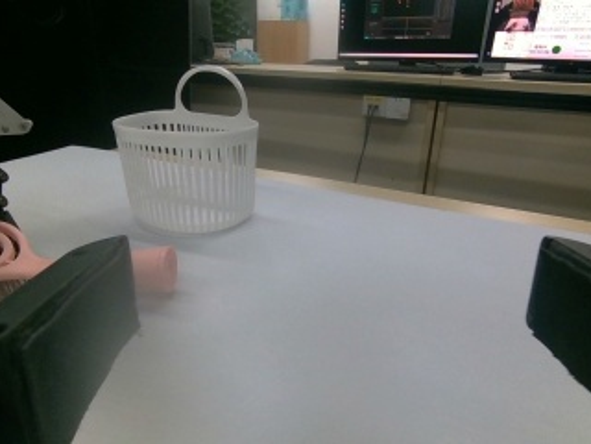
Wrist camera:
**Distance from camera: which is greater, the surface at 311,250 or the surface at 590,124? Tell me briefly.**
The surface at 590,124, it's more distant.

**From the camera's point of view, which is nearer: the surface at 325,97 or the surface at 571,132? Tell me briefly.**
I'd say the surface at 571,132.

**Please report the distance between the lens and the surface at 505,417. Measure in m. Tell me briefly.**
Looks like 0.2 m.

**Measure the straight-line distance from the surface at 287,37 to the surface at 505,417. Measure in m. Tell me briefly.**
Approximately 2.6 m.

